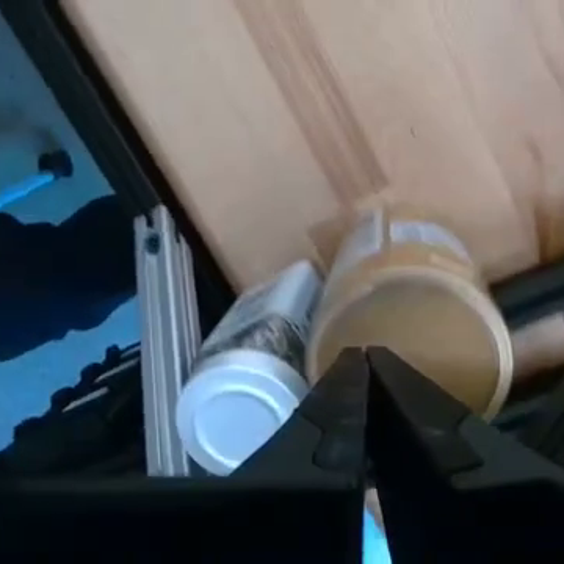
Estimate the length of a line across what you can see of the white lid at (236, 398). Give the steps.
Real size ≈ 4.6 cm
Opposite edges: (188, 451), (275, 357)
Apparent size = sqrt((275 - 188)^2 + (451 - 357)^2) = 128 px
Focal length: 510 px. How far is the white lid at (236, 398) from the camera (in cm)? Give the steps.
Depth = focal length * real size / apparent size = 510 * 4.6 / 128 = 18.3 cm
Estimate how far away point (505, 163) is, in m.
0.230
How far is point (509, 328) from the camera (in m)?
0.239
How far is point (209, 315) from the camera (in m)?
0.253
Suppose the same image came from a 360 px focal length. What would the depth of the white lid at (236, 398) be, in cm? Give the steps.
Depth = focal length * real size / apparent size = 360 * 4.6 / 128 = 12.9 cm
